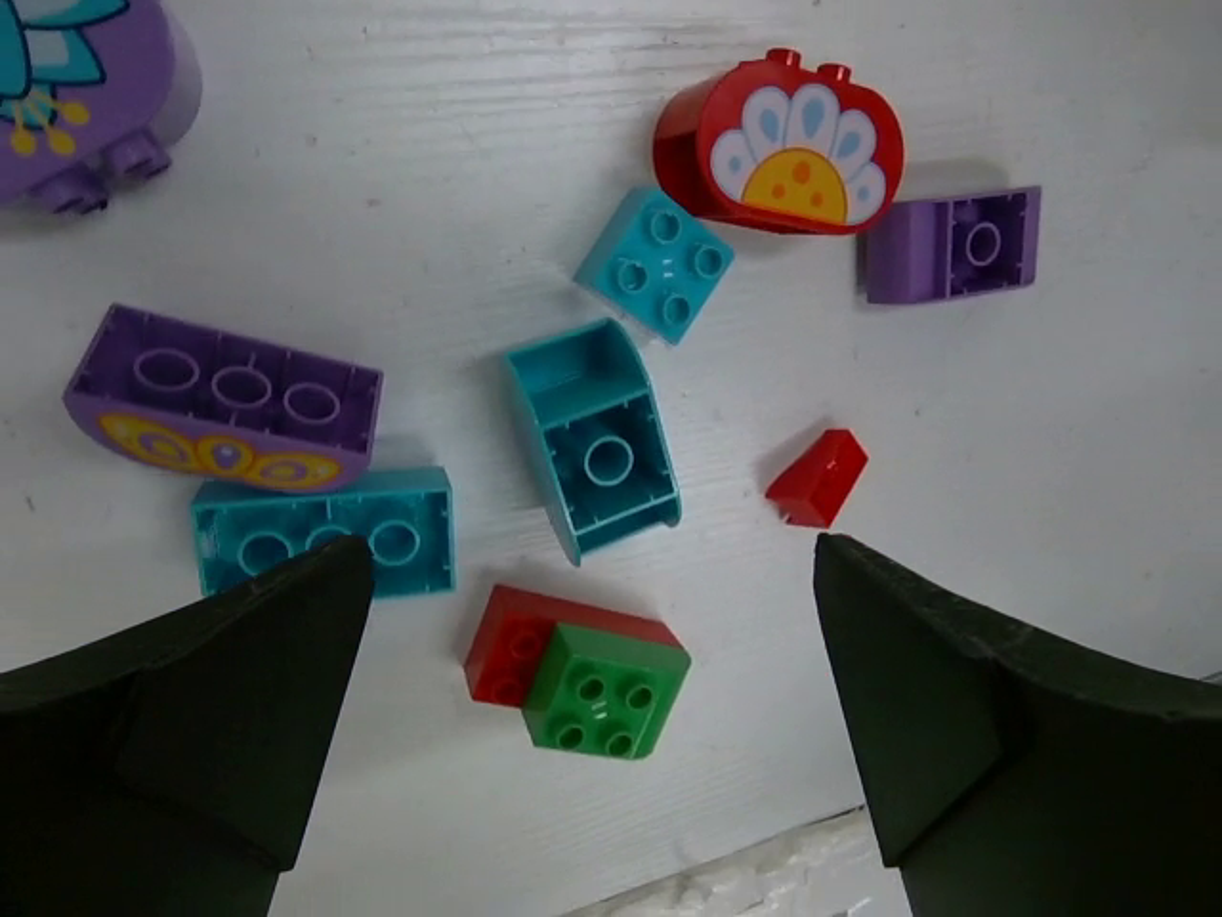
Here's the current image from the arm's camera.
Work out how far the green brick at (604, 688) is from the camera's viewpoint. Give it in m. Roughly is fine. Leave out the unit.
0.21
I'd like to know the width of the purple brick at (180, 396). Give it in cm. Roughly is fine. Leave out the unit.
4
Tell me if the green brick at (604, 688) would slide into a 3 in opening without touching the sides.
Yep
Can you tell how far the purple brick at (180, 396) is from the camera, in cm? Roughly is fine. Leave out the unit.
17
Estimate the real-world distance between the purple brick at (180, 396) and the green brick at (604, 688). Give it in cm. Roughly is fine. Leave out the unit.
13
